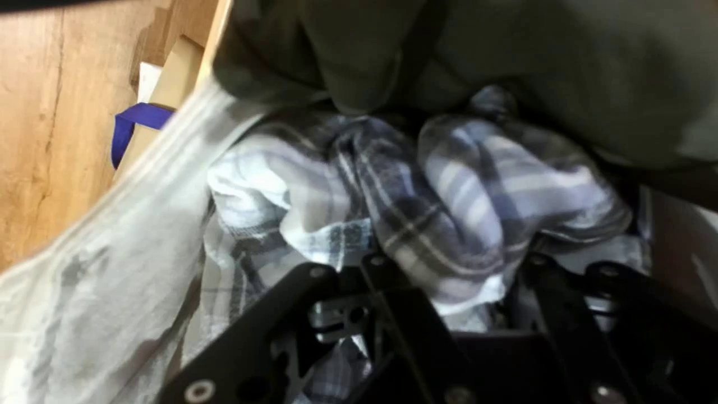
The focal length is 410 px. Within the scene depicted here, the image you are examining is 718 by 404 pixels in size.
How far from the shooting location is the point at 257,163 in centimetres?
13.4

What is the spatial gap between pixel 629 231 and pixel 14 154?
39.83 inches

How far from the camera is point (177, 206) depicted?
0.135 metres

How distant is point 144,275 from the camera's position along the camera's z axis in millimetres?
141

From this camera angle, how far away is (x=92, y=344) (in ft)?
0.434

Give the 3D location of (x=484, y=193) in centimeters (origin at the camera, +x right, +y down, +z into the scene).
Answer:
(3.8, -0.3, 12.7)

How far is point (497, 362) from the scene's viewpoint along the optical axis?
0.288 ft

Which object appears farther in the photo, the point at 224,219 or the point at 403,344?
the point at 224,219

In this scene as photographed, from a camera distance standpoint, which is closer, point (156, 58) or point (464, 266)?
point (464, 266)

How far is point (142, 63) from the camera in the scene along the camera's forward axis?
614 mm

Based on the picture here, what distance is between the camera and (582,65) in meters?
0.103

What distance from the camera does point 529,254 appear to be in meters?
0.132

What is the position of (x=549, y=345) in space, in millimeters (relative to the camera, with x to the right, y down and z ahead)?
(41, 31, 89)

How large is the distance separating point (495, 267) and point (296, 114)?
81 millimetres

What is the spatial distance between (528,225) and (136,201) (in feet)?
0.384

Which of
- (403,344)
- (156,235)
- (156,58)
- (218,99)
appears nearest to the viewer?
(403,344)

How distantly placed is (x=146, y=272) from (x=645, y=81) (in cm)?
15.7

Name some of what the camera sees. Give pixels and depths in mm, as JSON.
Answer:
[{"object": "cardboard box", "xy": [176, 72], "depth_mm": 551}, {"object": "checkered shirt", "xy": [387, 191], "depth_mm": 131}, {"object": "dark olive cloth", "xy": [505, 67], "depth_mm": 113}, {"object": "purple strap", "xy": [140, 118], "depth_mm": 569}, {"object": "pale laundry bag", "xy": [112, 269], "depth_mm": 126}]
